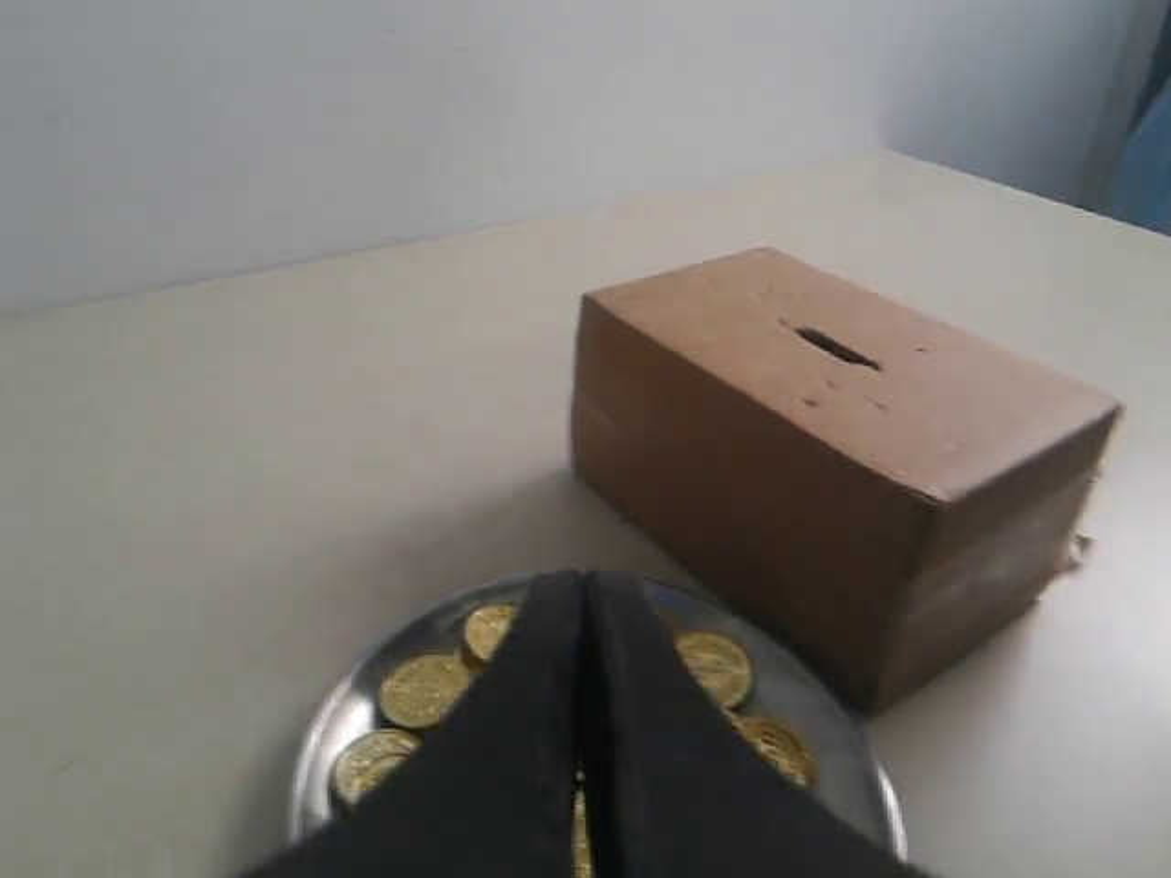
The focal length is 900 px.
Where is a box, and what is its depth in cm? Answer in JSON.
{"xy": [871, 476], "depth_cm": 31.0}
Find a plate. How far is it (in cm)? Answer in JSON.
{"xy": [851, 787], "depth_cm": 31.6}
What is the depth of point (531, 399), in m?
0.546
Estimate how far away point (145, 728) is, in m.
0.333
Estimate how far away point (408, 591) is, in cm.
40.0
